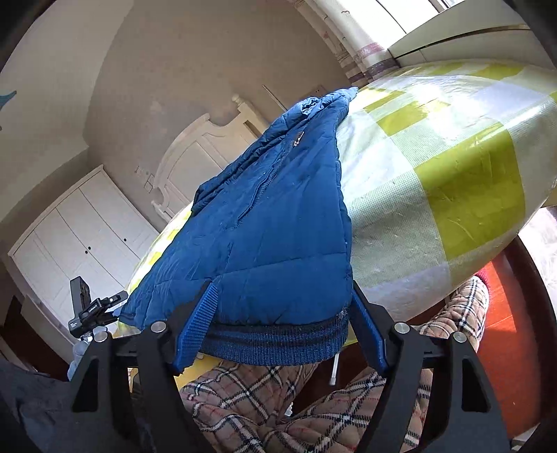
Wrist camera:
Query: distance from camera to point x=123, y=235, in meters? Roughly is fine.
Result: 2.05 meters
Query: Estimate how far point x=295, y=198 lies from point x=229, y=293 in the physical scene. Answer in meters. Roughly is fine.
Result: 0.06 meters
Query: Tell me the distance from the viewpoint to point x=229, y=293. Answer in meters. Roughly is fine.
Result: 0.11 meters
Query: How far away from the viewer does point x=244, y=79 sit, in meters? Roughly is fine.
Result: 1.13 meters
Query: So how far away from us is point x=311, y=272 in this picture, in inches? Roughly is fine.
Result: 4 inches
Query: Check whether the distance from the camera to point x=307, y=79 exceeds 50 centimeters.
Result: Yes
